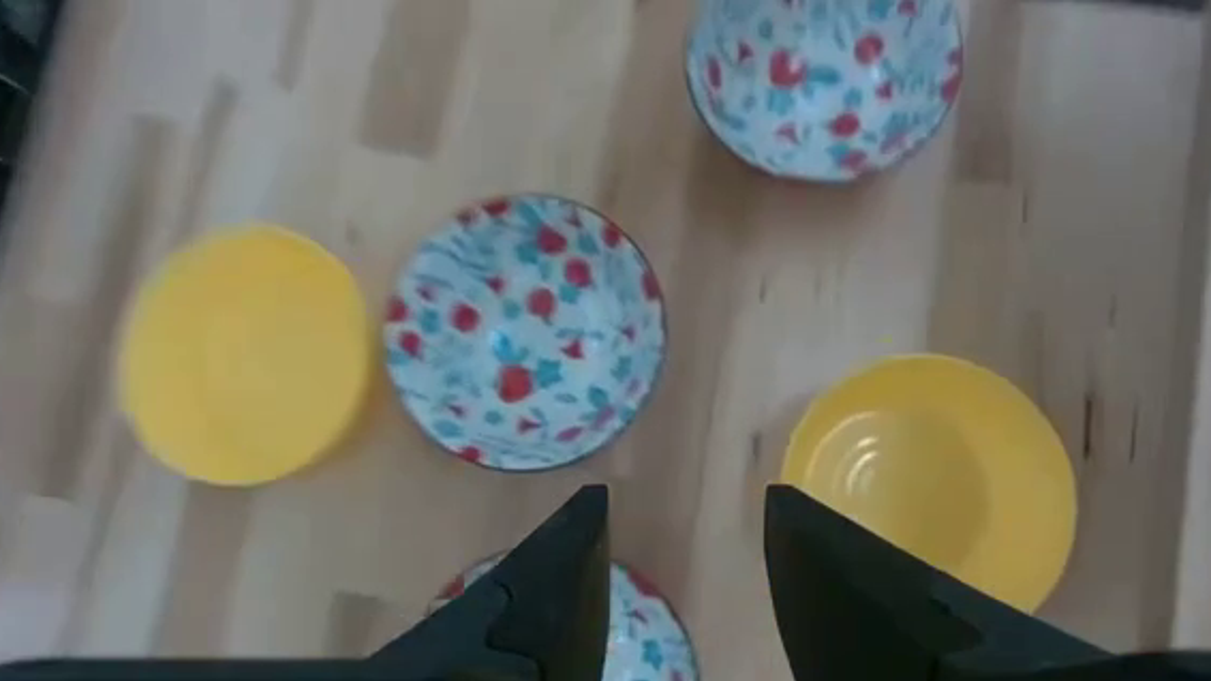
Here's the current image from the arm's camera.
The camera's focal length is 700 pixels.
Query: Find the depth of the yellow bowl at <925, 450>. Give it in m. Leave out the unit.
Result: 0.328
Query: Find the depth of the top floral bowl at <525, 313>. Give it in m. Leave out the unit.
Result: 0.341
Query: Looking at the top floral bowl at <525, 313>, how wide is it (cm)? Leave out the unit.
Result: 11.9
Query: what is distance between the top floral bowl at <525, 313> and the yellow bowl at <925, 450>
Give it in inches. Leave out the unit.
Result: 8.0
